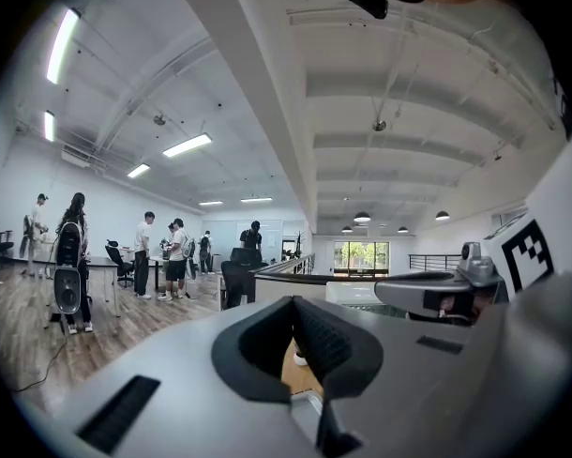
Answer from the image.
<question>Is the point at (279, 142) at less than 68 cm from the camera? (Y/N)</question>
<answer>N</answer>
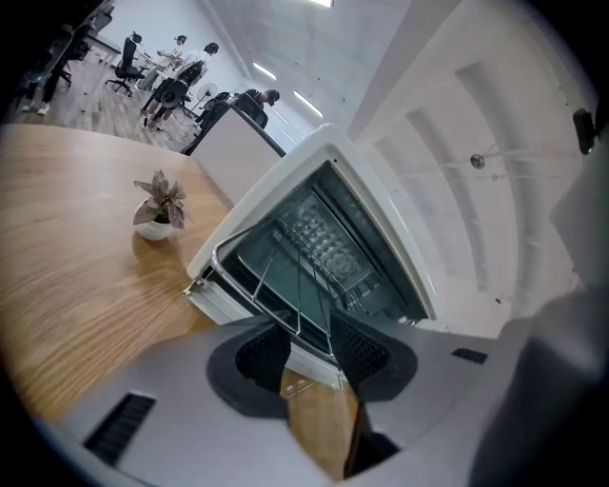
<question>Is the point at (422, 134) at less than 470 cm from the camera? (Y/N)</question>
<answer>Y</answer>
